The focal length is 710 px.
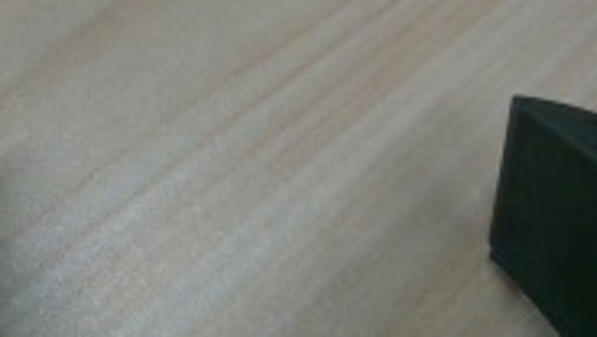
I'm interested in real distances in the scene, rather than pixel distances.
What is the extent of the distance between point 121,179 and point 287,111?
30mm

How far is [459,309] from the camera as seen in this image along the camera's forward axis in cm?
11.1

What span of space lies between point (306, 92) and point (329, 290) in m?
0.033

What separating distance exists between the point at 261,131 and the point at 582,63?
0.192 ft

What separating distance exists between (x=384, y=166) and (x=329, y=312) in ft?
0.084

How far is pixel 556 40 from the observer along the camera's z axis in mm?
133

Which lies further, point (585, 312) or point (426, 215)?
point (426, 215)

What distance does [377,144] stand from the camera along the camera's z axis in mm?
119

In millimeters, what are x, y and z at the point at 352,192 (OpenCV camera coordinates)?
(8, 4, 115)

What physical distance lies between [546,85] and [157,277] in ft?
0.242

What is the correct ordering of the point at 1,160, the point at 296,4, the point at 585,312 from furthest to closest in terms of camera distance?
the point at 296,4
the point at 1,160
the point at 585,312

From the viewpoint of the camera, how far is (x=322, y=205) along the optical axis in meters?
0.113

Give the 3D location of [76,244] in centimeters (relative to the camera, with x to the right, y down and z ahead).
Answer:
(-3.3, 1.2, 10.4)

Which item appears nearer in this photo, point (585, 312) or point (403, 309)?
point (585, 312)

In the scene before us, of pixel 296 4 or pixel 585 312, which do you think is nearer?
pixel 585 312

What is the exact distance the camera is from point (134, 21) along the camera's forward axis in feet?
0.396

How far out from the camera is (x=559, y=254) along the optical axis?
0.088m

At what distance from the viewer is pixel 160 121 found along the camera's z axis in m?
0.114

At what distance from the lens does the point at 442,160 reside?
120 millimetres

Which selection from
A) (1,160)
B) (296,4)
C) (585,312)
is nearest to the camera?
(585,312)

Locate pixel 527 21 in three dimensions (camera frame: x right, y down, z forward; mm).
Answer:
(40, -27, 134)

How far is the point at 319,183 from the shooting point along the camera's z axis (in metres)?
0.115

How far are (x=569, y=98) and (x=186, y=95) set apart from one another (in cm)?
6.5
